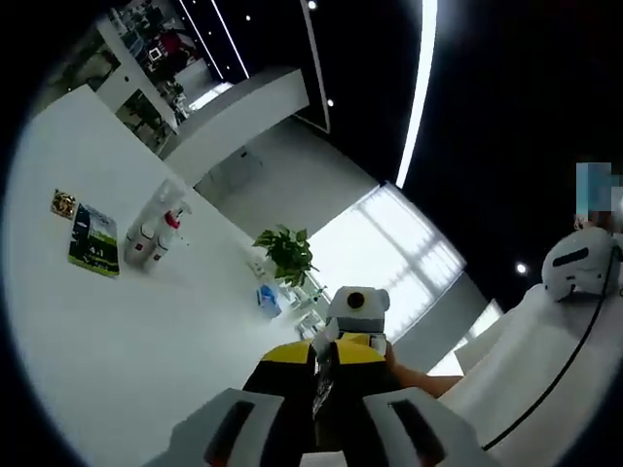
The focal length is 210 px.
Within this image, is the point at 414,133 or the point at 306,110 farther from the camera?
the point at 306,110

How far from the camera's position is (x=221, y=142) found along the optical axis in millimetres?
2260

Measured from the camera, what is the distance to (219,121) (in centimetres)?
199.8

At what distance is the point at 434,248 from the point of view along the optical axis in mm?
2470

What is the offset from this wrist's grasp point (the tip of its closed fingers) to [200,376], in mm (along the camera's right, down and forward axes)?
(-217, 186, 149)

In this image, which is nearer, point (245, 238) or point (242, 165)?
point (245, 238)

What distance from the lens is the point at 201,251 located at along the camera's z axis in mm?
666

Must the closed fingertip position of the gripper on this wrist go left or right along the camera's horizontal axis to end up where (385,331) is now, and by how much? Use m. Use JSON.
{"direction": "right", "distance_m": 0.793}

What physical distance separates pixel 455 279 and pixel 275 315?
248.4cm

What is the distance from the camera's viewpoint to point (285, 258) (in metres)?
1.13

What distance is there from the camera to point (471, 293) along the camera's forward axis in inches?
87.17

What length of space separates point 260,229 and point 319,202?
0.90 meters

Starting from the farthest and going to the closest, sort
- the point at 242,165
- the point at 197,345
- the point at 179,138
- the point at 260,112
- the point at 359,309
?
1. the point at 242,165
2. the point at 260,112
3. the point at 179,138
4. the point at 197,345
5. the point at 359,309

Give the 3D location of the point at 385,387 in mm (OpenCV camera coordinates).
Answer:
(24, 51, 59)

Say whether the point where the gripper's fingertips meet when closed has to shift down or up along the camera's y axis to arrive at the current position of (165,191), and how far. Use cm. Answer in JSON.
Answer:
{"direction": "up", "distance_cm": 15.3}

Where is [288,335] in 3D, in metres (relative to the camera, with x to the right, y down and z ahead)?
(-0.144, 0.401, 0.869)

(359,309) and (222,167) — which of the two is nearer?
(359,309)

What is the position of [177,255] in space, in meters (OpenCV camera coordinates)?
(-0.410, 0.024, 0.489)

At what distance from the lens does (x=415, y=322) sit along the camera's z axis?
2226mm

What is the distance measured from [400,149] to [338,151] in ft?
3.40

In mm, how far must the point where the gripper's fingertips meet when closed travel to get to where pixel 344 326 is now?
145

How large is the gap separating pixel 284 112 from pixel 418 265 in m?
2.80

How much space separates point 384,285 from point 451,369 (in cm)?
153.1

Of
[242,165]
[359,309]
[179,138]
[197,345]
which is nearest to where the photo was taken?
[359,309]

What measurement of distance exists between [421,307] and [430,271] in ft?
1.59

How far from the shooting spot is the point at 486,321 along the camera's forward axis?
2.05 m

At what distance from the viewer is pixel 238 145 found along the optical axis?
2.46 meters
